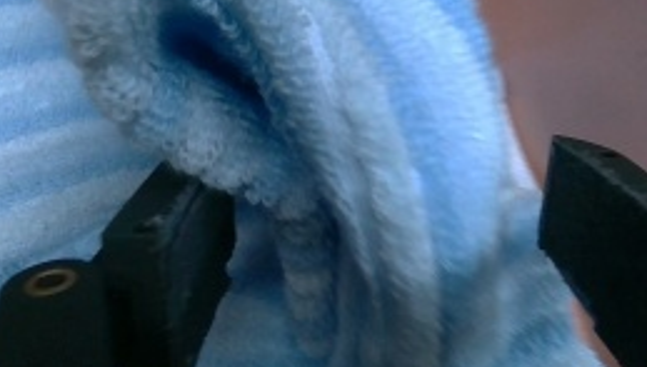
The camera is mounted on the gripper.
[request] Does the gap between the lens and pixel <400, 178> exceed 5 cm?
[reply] Yes.
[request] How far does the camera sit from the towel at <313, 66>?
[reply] 7.5 cm.
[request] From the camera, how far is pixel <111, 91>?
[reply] 8.3 cm.
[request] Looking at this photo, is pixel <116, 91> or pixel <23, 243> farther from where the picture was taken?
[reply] Pixel <23, 243>.
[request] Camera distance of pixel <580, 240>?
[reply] 8.7 cm.
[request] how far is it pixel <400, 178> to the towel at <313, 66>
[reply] 2.1 cm.
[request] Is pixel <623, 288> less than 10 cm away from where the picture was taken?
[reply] Yes.
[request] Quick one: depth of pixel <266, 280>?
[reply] 10.7 cm.
